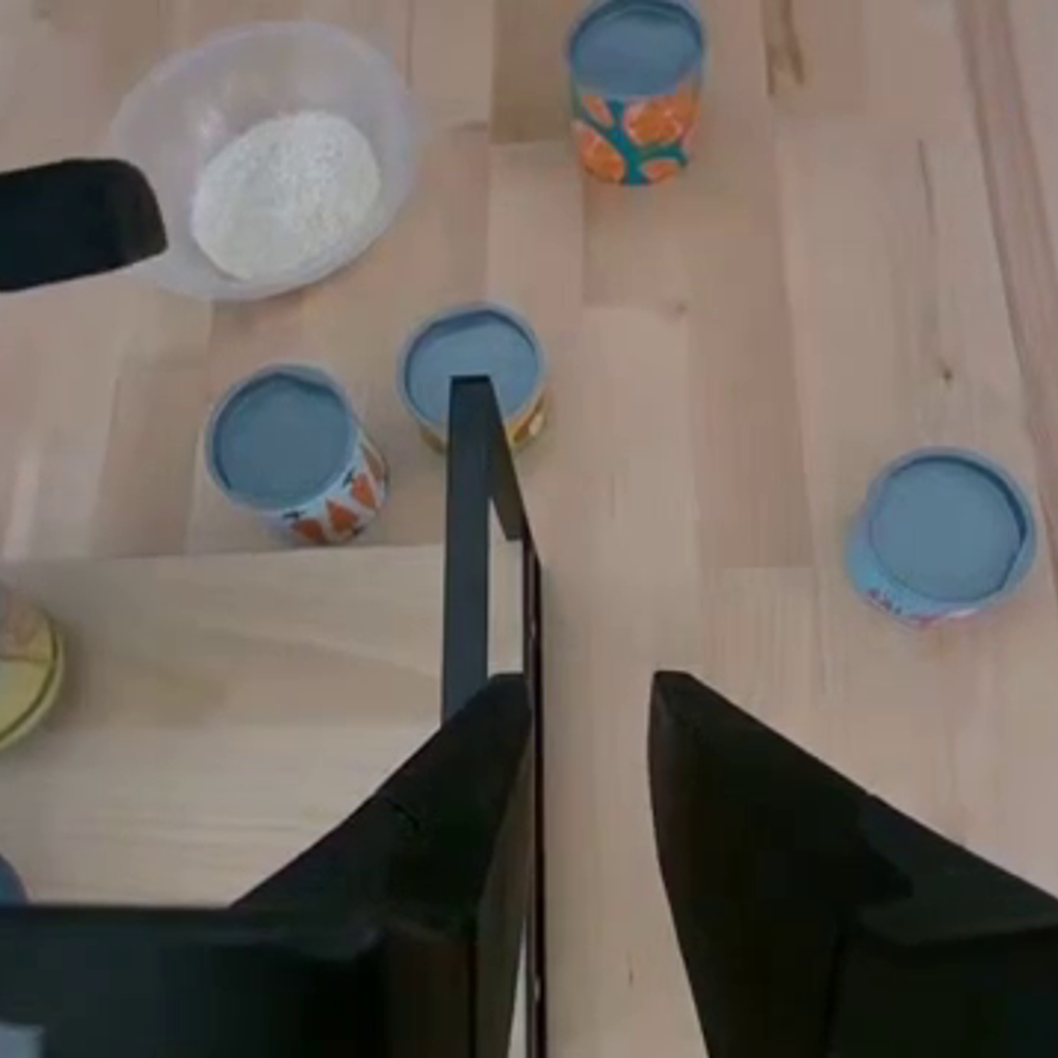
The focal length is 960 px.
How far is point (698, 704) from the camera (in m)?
0.10
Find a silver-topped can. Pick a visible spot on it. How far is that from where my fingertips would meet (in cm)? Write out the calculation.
Where the fingertips would meet: pixel (585, 709), depth ~ 11.0 cm
Silver-topped can: pixel (294, 459), depth ~ 39.2 cm
Forward = object depth - fingertip depth = 39.2 - 11.0 = 28.2 cm
Right of the fingertips ~ -9.3 cm
Down from the fingertips ~ -5.3 cm
Straight-line distance = sqrt(forward**2 + right**2 + down**2) = sqrt(28.2**2 + (-9.3)**2 + (-5.3)**2) = 30.2 cm
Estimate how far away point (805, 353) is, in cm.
43.0
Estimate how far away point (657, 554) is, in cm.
41.1
